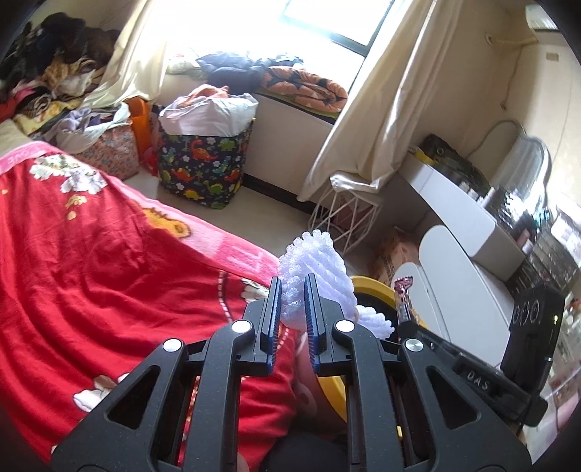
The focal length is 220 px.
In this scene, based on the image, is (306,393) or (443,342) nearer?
(443,342)

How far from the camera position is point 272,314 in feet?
0.293

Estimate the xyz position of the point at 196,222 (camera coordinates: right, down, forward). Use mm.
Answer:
(-159, -16, 357)

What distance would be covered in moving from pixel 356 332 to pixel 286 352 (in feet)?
0.699

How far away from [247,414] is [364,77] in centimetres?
135.5

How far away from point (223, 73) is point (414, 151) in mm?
1247

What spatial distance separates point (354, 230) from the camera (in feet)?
4.333

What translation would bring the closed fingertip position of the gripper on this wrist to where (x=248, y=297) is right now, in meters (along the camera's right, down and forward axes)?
(-0.053, 0.051, 0.148)

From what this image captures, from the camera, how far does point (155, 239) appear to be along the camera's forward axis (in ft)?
0.805

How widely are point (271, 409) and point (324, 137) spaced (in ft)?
4.457

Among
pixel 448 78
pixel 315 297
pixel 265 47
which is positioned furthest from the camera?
pixel 265 47

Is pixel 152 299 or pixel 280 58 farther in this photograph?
pixel 280 58

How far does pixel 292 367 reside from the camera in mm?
252

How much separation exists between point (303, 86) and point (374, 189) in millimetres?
753

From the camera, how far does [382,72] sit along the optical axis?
896mm

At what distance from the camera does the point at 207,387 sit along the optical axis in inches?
1.92

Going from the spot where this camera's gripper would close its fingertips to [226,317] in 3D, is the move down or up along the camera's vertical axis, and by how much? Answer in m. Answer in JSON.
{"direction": "down", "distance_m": 0.066}

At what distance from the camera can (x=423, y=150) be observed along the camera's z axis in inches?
46.08

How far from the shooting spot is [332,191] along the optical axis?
1.280 metres

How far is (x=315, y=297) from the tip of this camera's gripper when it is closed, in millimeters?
36

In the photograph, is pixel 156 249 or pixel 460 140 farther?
pixel 460 140

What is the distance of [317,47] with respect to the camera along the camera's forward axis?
57.15 inches

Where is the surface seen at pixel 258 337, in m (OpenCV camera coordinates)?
(-0.012, 0.040, 0.078)

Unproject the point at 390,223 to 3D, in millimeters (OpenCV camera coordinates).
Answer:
(702, -54, 1449)

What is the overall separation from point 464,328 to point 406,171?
920 mm

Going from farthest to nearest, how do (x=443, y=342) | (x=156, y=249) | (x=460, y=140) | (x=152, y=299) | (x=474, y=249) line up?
(x=460, y=140) > (x=474, y=249) > (x=156, y=249) > (x=152, y=299) > (x=443, y=342)

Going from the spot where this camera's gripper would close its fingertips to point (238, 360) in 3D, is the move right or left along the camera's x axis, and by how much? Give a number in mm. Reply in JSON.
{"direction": "left", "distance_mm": 17}
